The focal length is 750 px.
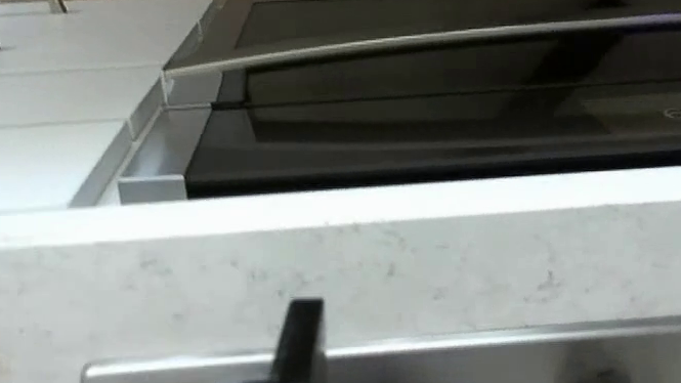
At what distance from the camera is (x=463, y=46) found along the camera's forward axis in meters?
0.582

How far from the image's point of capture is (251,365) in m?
0.380

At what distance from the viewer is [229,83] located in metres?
0.564

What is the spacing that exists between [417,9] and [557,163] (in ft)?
1.001

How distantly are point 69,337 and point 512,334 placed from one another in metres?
0.222

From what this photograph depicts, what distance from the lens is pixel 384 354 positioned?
0.378 meters

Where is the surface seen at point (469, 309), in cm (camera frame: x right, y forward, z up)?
(6.6, 37.6, -6.0)

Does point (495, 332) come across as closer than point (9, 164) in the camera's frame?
Yes

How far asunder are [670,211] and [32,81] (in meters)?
0.519

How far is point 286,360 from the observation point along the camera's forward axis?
12.8 centimetres

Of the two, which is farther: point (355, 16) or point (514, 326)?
point (355, 16)

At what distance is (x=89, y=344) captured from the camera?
0.376 metres

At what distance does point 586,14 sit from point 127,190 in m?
0.392

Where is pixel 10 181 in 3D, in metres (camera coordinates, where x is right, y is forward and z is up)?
(-0.184, 0.434, 0.005)

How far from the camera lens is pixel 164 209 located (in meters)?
0.368

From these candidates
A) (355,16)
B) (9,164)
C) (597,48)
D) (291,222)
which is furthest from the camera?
(355,16)

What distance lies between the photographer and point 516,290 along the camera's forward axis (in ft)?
1.222

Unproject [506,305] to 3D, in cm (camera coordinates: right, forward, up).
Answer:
(8.5, 37.6, -5.8)

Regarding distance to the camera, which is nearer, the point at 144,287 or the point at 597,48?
the point at 144,287

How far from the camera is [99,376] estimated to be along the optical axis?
1.244 ft

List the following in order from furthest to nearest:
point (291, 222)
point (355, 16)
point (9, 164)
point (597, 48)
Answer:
1. point (355, 16)
2. point (597, 48)
3. point (9, 164)
4. point (291, 222)

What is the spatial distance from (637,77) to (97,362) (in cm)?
40.1

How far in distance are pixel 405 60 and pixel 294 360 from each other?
479 mm
